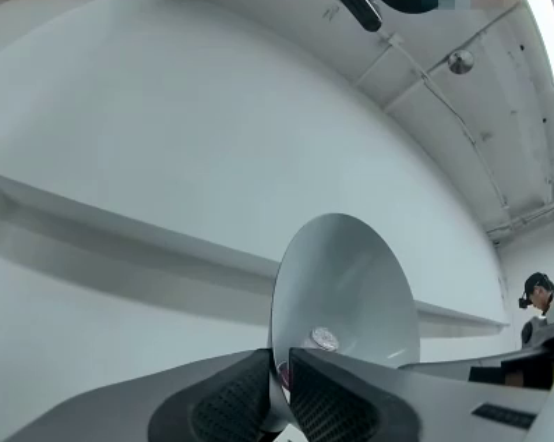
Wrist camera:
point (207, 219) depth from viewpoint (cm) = 46.4
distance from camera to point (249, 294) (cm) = 59.9
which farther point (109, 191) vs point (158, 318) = point (158, 318)
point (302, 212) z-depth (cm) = 62.2
